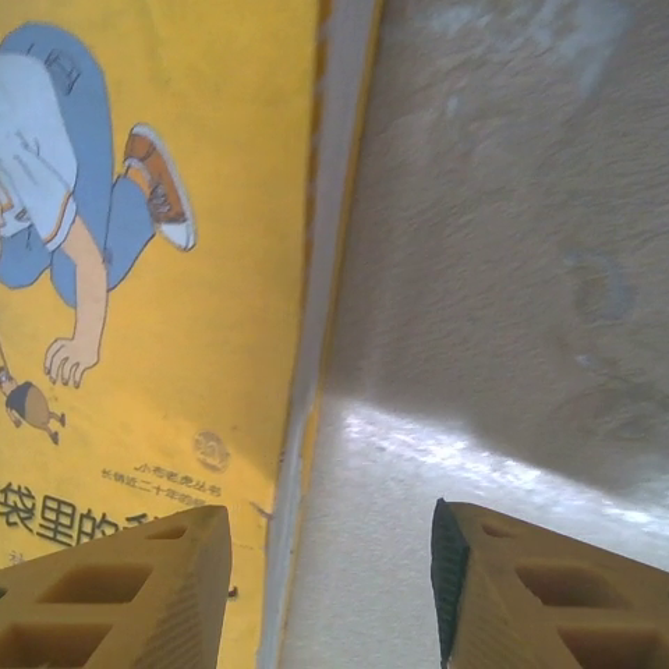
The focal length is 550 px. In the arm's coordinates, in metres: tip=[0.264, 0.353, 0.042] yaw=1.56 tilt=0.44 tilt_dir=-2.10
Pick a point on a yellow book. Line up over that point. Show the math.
Yellow book: at (119, 191)
Spot straight below the gripper: (386, 474)
Gap right in the picture ≈ -0.051 m
Gap up in the picture ≈ 0.058 m
Picture right, in the arm's axes = (cos(yaw), sin(yaw)) = (cos(1.56), sin(1.56)) = (0.011, 1.000)
Picture up, in the arm's axes = (-sin(yaw), cos(yaw)) = (-1.000, 0.011)
Move = gap right · picture right + gap up · picture up = -0.051 · (0.011, 1.000) + 0.058 · (-1.000, 0.011) = (-0.059, -0.050) m
Goal = tip + move = (0.264, 0.353) + (-0.059, -0.050) = (0.205, 0.303) m
Length of the move = √((-0.059)² + (-0.050)²) = 0.077 m
Already lined up (within 0.02 m)? 0.077 ≥ 0.02, so no
